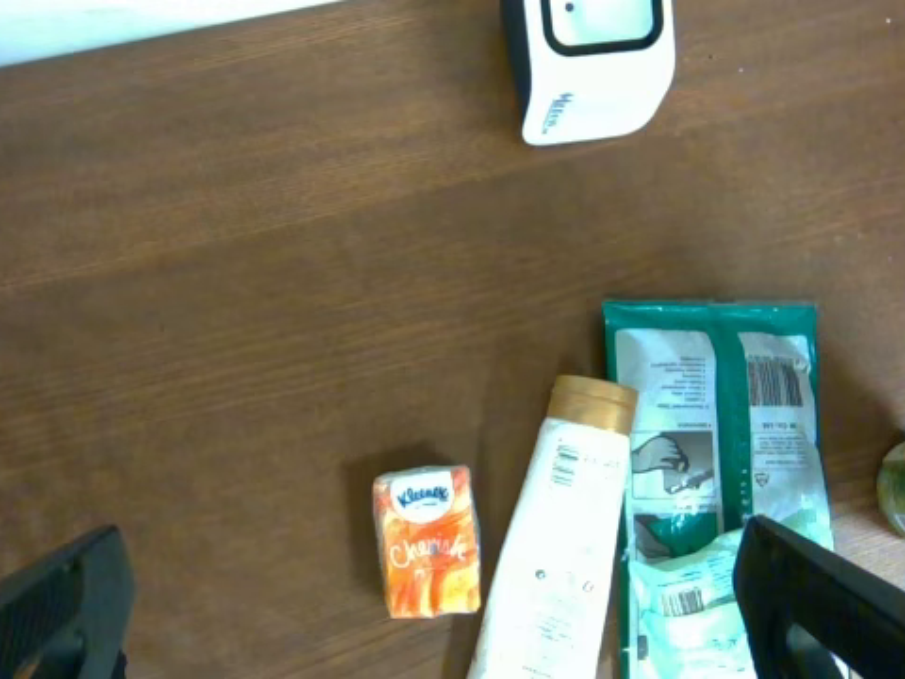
Is the barcode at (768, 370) lost if only the right half of the frame is kept? no
If the photo were flipped horizontally, which side would the barcode be on, left or right? left
